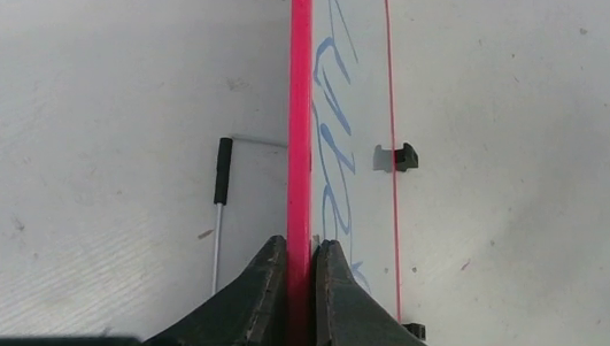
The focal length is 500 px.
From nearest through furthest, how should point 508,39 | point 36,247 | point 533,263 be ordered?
point 36,247
point 533,263
point 508,39

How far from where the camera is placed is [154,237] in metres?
0.369

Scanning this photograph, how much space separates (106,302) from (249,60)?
22.7 cm

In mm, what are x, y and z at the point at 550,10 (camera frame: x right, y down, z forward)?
(297, -195, 595)

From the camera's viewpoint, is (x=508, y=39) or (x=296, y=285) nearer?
(x=296, y=285)

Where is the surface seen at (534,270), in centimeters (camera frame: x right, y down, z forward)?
(22.9, 9.7, 48.3)

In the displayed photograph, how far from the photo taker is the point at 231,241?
0.388 metres

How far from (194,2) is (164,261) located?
0.723ft

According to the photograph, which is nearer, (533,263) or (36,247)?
(36,247)

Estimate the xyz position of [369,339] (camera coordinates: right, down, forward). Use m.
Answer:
(0.010, 0.026, 0.075)

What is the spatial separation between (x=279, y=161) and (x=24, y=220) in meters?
0.192

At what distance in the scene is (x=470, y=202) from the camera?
47.7cm

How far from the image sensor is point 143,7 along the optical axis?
41.5 cm

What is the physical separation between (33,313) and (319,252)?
0.928 ft

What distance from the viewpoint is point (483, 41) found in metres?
0.541

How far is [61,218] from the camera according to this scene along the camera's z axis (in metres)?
0.351

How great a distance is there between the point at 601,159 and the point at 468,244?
0.738 feet

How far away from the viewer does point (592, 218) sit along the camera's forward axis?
529 millimetres

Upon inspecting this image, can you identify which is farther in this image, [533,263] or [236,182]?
[533,263]

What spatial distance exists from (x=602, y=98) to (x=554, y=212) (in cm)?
17.9

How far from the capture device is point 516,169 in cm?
50.9

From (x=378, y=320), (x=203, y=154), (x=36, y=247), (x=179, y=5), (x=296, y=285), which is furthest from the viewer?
(x=179, y=5)

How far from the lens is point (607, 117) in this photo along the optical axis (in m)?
0.580
